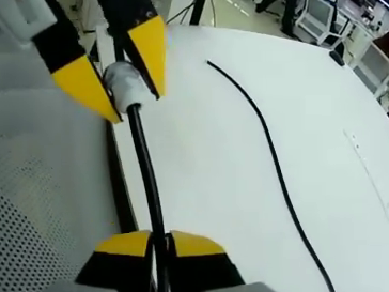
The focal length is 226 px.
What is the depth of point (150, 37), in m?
0.11
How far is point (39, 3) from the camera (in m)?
0.08
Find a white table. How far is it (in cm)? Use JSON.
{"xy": [334, 120], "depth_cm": 48.5}
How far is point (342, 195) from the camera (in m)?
0.34
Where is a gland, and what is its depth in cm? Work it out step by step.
Location: (123, 84)
Edges: (110, 95), (143, 76)
Size in the image = √((143 - 110)² + (95 - 76)²) = 38 px
Actual size ≈ 2.1 cm
Distance from the camera = focal length × actual size / size in the image = 226 × 2.1 / 38 = 12.5 cm
